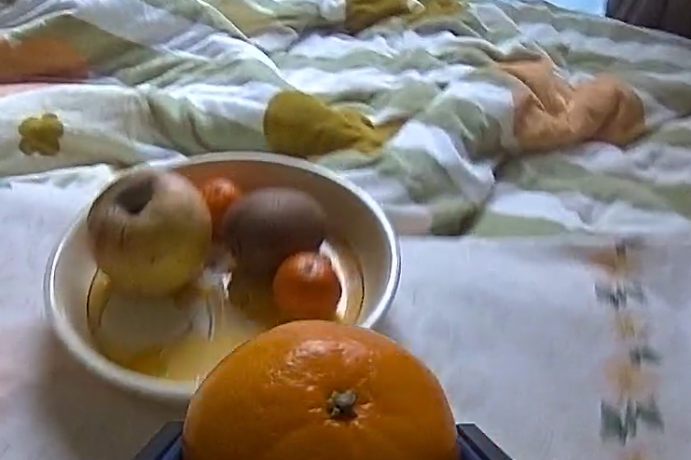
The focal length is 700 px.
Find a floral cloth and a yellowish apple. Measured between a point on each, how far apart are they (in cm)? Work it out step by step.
Floral cloth: pixel (541, 333), depth ≈ 37.6 cm
Yellowish apple: pixel (149, 231), depth ≈ 35.4 cm
Offset in the image plane ≈ 21.9 cm
Depth offset = 37.6 − 35.4 = 2.2 cm
Straight-line distance = √(offset in the image plane² + depth offset²) = √(21.9² + 2.2²) = 22.0 cm
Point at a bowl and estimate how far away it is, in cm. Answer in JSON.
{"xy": [382, 250], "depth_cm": 38.8}
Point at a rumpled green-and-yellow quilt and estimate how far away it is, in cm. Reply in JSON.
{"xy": [214, 54], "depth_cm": 96.5}
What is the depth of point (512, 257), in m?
0.431
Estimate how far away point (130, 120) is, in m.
0.842
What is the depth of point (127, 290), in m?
0.372
